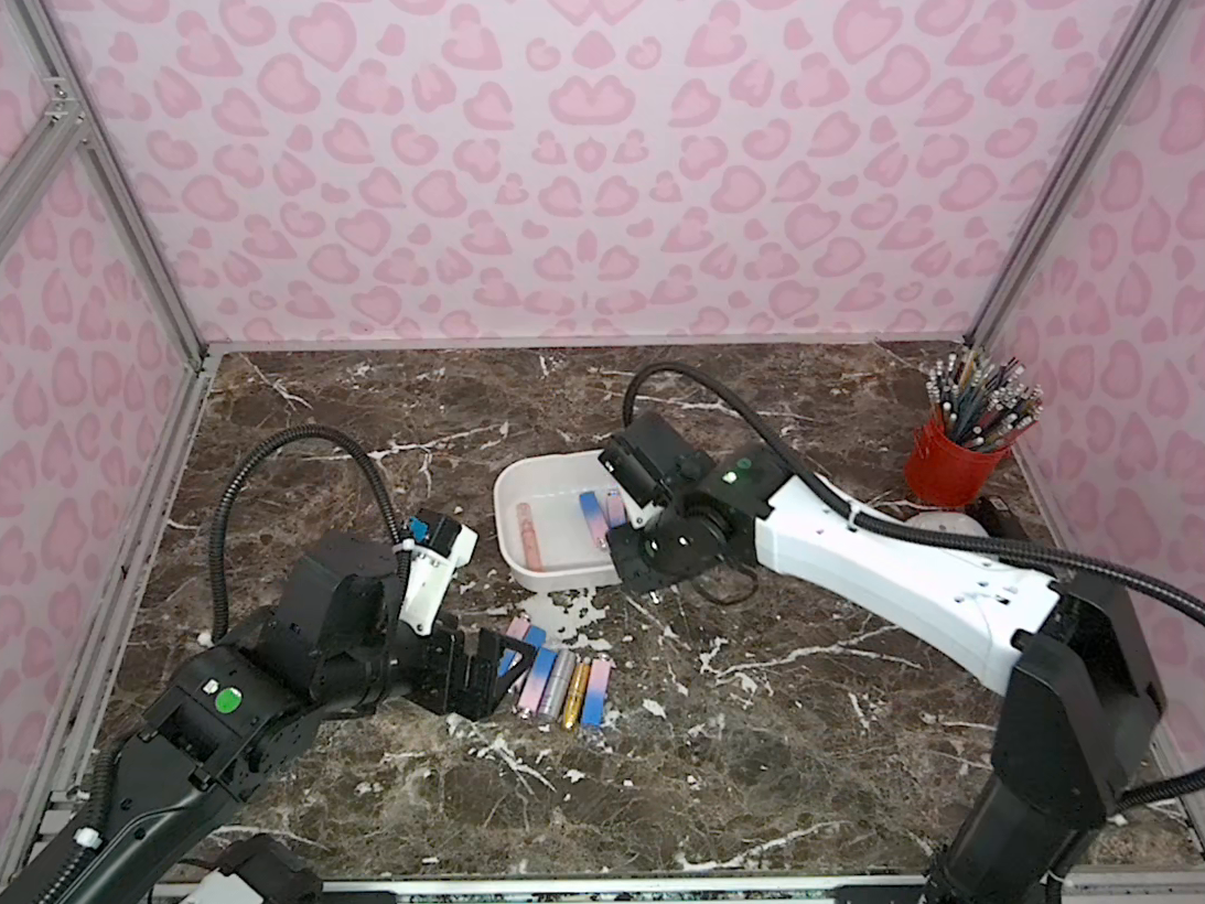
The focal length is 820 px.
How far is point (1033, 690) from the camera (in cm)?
44.1
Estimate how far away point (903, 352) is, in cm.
123.1
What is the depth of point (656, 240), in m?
1.144
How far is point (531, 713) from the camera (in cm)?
87.7
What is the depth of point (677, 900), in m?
0.785
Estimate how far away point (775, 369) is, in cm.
121.0
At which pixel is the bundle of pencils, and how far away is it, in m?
(988, 404), 0.926 m
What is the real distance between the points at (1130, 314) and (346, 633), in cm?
96.8
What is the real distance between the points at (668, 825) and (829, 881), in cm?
15.7
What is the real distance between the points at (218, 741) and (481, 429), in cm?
68.8
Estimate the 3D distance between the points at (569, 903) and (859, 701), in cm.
36.8
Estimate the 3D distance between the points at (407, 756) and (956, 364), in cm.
77.4
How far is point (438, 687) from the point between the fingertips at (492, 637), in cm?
10.7
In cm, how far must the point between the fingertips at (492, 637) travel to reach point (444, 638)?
11.0
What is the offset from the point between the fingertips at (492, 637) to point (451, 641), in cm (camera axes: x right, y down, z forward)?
-2.4, -2.7, -10.7
